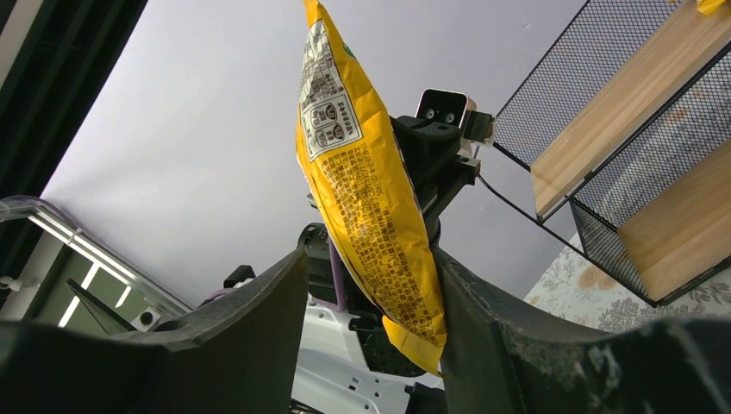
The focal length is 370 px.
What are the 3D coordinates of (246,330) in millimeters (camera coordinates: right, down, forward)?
(-25, 25, 77)

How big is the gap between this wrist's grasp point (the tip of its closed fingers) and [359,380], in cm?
33.7

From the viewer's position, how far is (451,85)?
681 millimetres

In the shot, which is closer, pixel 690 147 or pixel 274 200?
pixel 690 147

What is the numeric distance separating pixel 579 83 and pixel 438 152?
0.33 m

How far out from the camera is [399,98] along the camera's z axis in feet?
2.28

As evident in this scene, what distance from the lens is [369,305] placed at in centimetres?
32.6

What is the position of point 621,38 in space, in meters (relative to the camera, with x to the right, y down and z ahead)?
(0.294, -0.201, 0.429)

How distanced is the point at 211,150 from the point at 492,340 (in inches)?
30.57

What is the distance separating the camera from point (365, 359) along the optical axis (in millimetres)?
339

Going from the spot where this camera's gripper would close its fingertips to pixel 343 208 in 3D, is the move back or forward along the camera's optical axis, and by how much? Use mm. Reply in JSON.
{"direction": "back", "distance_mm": 19}

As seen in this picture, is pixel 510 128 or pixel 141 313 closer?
pixel 510 128

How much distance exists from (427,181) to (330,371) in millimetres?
297

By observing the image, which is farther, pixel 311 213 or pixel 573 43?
pixel 311 213

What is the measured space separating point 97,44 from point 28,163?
75.1 cm

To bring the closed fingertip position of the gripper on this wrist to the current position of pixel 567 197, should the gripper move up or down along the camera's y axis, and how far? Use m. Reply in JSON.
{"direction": "up", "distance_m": 0.032}

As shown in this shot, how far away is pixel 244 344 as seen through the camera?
74 mm

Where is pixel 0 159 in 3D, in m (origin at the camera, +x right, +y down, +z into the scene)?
(-1.867, -0.264, 1.870)

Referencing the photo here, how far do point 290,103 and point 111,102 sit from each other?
0.38m

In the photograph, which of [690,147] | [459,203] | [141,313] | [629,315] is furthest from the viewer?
[141,313]

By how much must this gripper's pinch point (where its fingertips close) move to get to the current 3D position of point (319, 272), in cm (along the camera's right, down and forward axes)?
(-4.1, 3.4, 16.6)

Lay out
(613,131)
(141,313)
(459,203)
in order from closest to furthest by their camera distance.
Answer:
(613,131) < (459,203) < (141,313)

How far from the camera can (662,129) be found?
1.952 feet

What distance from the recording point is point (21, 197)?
0.76m

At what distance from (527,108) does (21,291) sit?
3393mm

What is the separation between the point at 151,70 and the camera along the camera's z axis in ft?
2.43

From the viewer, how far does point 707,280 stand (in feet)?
1.20
